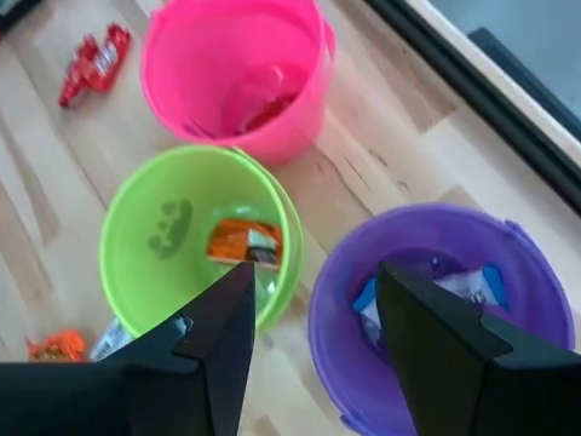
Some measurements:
[request] To close the sideways distance to the purple cup located at x=535, y=291, should the arm shift left or right as seen by the wrist camera?
[reply] right
[request] If a cover slid in from the right edge of the image, would the orange candy located at x=242, y=242 be hidden before or after the purple cup located at x=535, y=291?
[reply] after
[request] If the only one of the orange candy located at x=242, y=242 and the purple cup located at x=535, y=291 left unmoved is the one nearest the lens, is the orange candy located at x=242, y=242 left unmoved?
[reply] no
